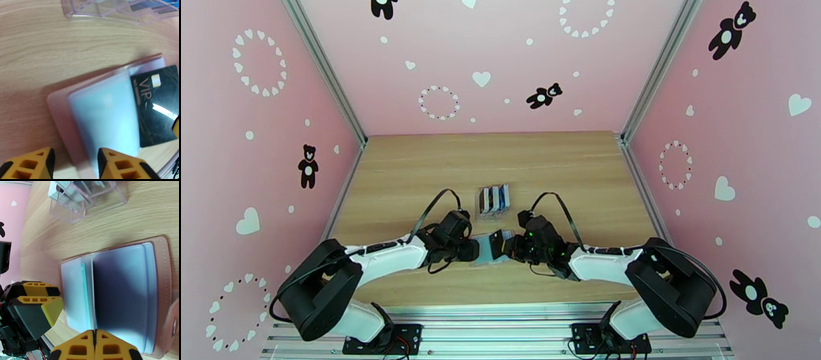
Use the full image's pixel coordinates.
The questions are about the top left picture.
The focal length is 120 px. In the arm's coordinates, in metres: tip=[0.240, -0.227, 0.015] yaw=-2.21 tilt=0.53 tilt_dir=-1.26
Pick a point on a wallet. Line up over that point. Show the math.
Wallet: at (57, 118)
Spot straight below the gripper: (73, 147)
Error right in the image ≈ -0.014 m
Error up in the image ≈ 0.028 m
Image right, in the arm's axes = (cos(yaw), sin(yaw)) = (cos(-2.21), sin(-2.21)) = (-0.597, -0.803)
Image up, in the arm's axes = (-sin(yaw), cos(yaw)) = (0.803, -0.597)
Move = error right * image right + error up * image up = -0.014 * (-0.597, -0.803) + 0.028 * (0.803, -0.597) = (0.031, -0.005) m
Target = tip + move = (0.240, -0.227) + (0.031, -0.005) = (0.271, -0.232) m
Distance to move = sqrt(0.031^2 + (-0.005)^2) = 0.031 m
Lined up before moving (within 0.02 m)? 0.031 >= 0.02, so no
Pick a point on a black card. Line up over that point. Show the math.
Black card: at (155, 109)
Spot straight below the gripper: (73, 147)
Error right in the image ≈ 0.079 m
Error up in the image ≈ 0.031 m
Image right, in the arm's axes = (cos(yaw), sin(yaw)) = (cos(-2.21), sin(-2.21)) = (-0.597, -0.803)
Image up, in the arm's axes = (-sin(yaw), cos(yaw)) = (0.803, -0.597)
Move = error right * image right + error up * image up = 0.079 * (-0.597, -0.803) + 0.031 * (0.803, -0.597) = (-0.022, -0.082) m
Target = tip + move = (0.240, -0.227) + (-0.022, -0.082) = (0.218, -0.309) m
Distance to move = sqrt((-0.022)^2 + (-0.082)^2) = 0.085 m
Lined up before moving (within 0.02 m)? 0.085 >= 0.02, so no
